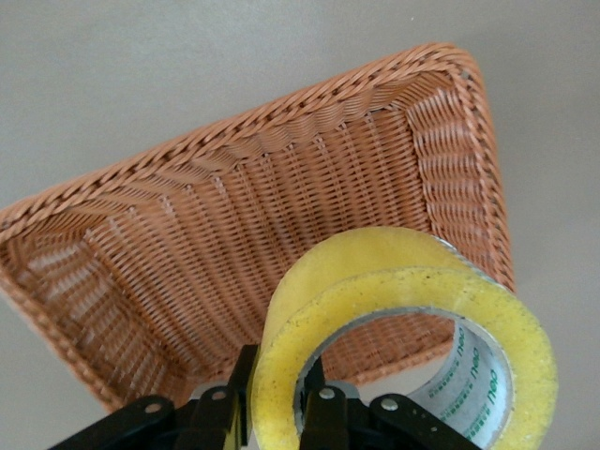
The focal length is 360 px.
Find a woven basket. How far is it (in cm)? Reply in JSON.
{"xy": [233, 233], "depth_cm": 30.5}
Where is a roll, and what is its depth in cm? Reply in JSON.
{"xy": [403, 308], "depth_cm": 12.0}
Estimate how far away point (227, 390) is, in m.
0.121
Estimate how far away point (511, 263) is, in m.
0.280
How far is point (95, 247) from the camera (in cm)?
29.3
